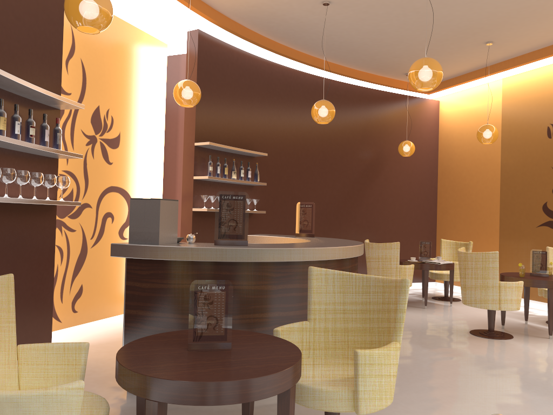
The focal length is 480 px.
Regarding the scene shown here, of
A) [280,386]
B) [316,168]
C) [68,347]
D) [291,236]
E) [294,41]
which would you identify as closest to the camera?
[280,386]

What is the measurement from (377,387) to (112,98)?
4.96 metres

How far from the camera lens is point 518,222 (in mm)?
8028

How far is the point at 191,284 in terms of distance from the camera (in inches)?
90.8

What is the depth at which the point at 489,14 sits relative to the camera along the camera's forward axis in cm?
614

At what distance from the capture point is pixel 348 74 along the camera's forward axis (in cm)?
845

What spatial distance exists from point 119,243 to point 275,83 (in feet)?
16.0

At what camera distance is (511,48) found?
7.33 m

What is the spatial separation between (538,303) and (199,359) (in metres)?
7.31

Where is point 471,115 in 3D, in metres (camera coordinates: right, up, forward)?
(3.68, 1.73, 9.02)

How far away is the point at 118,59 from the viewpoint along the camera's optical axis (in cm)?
610

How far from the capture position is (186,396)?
1868mm

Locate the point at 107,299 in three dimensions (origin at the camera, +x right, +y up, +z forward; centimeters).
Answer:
(-212, -115, 599)

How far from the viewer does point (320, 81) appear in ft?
27.4

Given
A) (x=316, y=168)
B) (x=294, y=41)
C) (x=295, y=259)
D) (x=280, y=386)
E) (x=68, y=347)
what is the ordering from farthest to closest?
(x=316, y=168) → (x=294, y=41) → (x=295, y=259) → (x=68, y=347) → (x=280, y=386)

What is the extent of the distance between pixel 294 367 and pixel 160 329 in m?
1.63

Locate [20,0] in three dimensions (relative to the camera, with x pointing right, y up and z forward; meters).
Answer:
(-2.05, 1.65, 3.82)

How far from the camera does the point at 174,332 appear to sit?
8.67 feet

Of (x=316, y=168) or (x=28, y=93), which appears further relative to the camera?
(x=316, y=168)

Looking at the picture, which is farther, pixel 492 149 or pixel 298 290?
pixel 492 149

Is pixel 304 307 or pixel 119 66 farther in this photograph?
pixel 119 66

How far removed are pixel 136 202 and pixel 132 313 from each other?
2.68 feet

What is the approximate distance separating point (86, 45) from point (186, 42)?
1827 mm
